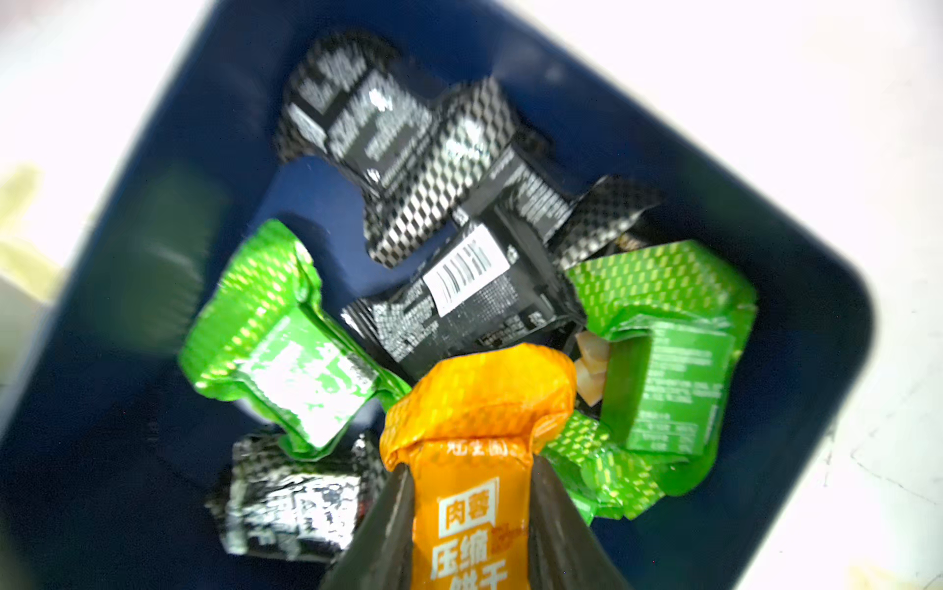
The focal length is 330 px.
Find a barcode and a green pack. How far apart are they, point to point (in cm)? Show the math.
Barcode: at (473, 265), depth ~ 10.0 cm
Green pack: at (266, 351), depth ~ 11.9 cm
Difference across the image ~ 7.9 cm
Depth difference = 11.9 - 10.0 = 1.9 cm
Distance = sqrt(difference across the image**2 + depth difference**2) = sqrt(7.9**2 + 1.9**2) = 8.1 cm
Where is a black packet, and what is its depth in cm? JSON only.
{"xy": [489, 298], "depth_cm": 10.0}
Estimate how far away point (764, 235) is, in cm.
9.6
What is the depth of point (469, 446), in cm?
8.5
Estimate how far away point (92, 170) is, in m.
0.129
